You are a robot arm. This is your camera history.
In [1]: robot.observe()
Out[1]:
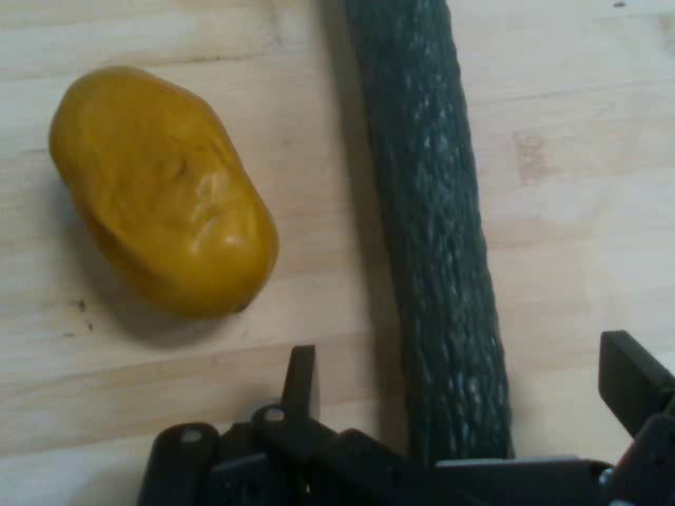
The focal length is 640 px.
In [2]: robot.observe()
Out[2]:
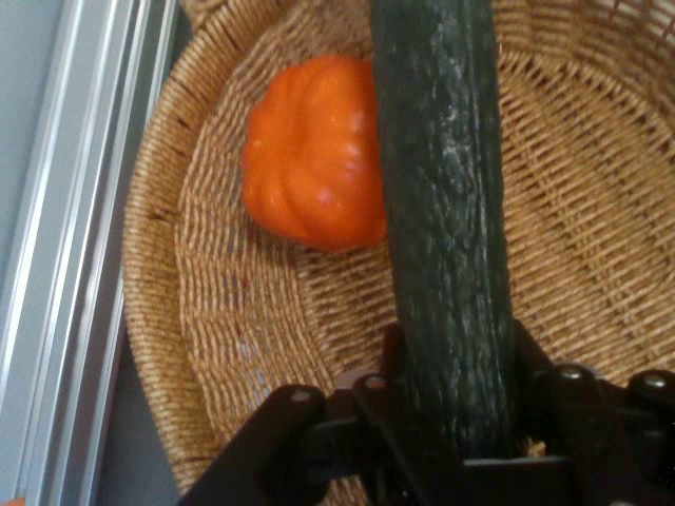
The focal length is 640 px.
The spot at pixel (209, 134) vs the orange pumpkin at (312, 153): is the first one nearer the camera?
No.
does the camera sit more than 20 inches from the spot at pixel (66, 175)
No.
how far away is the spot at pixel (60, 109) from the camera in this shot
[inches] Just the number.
13.4
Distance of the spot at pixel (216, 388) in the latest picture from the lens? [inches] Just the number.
11.0
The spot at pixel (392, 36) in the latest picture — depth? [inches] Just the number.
6.3
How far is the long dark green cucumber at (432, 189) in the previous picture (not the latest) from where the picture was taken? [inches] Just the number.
8.3
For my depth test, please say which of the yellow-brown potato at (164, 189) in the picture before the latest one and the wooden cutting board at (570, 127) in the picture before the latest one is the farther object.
wooden cutting board
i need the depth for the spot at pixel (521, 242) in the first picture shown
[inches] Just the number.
9.7
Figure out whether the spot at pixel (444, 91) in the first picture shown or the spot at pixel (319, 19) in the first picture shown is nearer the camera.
spot at pixel (444, 91) in the first picture shown
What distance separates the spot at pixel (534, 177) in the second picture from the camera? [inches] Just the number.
10.6
